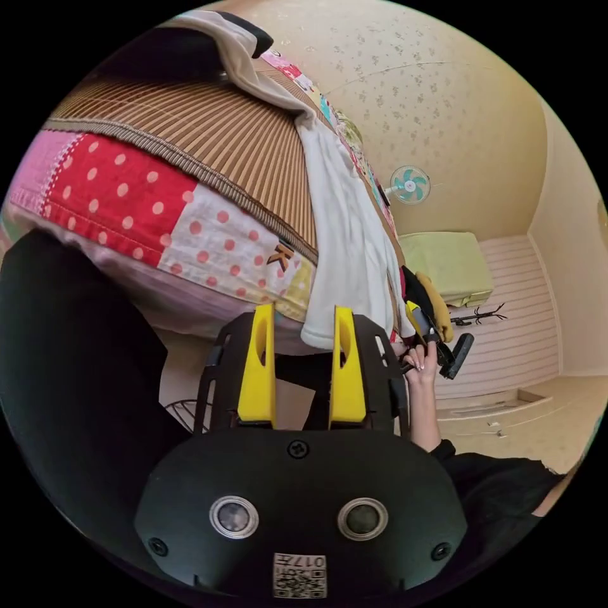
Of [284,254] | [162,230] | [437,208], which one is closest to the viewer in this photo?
[162,230]

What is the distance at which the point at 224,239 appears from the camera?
0.468ft

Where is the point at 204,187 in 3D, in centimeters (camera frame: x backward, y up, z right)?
(-11.4, 10.2, -8.5)

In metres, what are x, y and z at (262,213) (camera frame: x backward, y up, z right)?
(-0.160, 0.097, -0.044)

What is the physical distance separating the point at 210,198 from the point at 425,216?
9.828 ft

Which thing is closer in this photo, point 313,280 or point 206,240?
point 206,240

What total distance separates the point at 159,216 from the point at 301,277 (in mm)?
168

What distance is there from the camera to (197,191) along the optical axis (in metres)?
0.11

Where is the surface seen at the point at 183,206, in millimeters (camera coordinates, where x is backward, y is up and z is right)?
(-108, 82, -98)

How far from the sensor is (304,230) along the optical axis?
222 millimetres

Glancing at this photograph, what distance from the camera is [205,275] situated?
0.15 meters

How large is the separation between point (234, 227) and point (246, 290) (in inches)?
2.58

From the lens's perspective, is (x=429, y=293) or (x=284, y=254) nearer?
(x=284, y=254)

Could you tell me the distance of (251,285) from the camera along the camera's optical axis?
18.1 centimetres

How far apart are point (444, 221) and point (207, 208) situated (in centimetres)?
322.9

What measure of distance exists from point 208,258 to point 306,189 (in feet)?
0.68

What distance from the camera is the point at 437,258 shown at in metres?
2.25

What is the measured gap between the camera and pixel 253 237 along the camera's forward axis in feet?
0.53

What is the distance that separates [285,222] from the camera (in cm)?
18.7

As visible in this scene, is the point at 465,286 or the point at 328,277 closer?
the point at 328,277

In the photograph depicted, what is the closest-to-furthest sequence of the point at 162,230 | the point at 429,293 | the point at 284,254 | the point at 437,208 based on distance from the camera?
the point at 162,230 < the point at 284,254 < the point at 429,293 < the point at 437,208

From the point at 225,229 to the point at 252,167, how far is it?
0.09m

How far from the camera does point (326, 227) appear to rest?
25.8 cm
